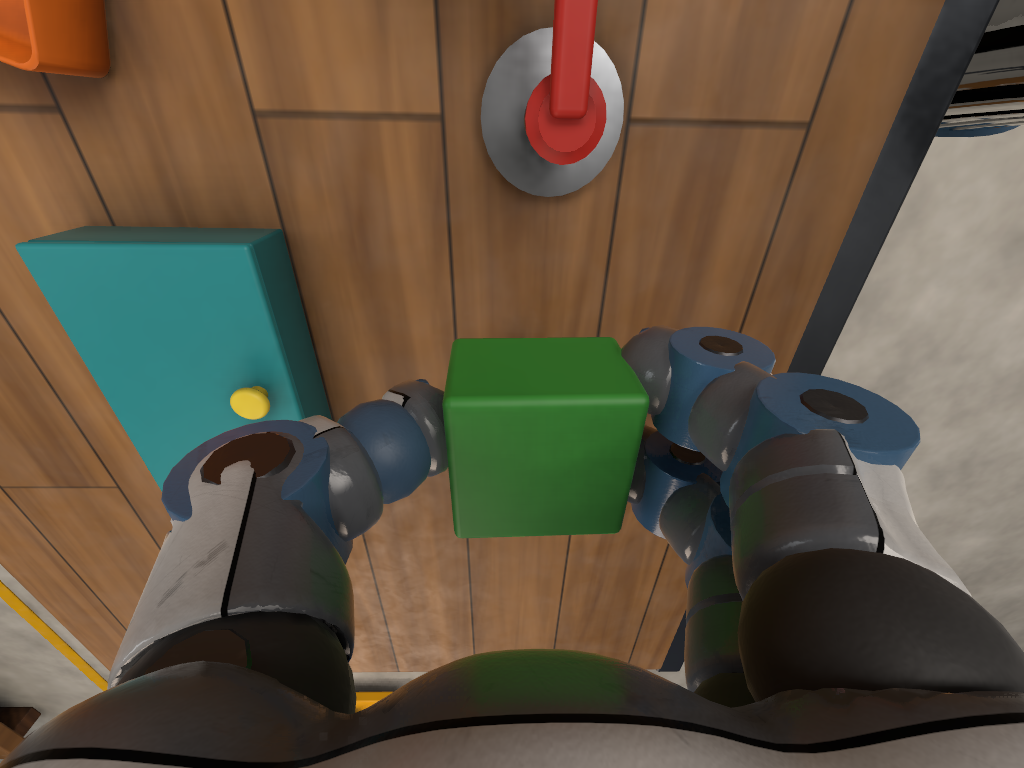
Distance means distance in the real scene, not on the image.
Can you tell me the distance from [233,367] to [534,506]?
0.30 metres

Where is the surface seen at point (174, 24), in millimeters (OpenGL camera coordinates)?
(-196, 208, -243)

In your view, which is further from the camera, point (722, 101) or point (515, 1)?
point (722, 101)

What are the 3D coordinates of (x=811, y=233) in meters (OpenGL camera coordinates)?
(0.223, 0.112, -0.312)

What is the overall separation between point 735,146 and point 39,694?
4.01 meters

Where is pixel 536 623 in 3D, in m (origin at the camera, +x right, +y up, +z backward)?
(0.035, -0.337, -0.590)

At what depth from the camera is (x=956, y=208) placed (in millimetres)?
1065

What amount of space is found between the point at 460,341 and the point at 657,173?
254 mm

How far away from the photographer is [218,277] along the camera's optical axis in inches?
10.66

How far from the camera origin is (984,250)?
3.684 feet

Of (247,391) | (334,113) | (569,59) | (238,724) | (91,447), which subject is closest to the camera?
(238,724)

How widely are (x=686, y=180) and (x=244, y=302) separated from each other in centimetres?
31.3

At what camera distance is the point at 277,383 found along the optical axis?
31.5cm

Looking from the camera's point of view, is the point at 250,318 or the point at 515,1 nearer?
the point at 515,1

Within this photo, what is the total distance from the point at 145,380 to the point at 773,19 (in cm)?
47.7

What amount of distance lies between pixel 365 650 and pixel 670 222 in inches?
27.12

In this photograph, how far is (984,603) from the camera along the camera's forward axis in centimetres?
203.9

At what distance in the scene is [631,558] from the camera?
51.6 centimetres

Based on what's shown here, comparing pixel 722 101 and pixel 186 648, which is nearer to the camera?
pixel 186 648

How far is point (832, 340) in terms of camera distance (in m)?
0.36

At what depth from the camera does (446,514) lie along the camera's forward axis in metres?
0.47

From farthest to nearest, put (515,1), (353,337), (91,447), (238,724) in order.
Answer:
(91,447), (353,337), (515,1), (238,724)

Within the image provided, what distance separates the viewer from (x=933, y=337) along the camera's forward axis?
49.60 inches
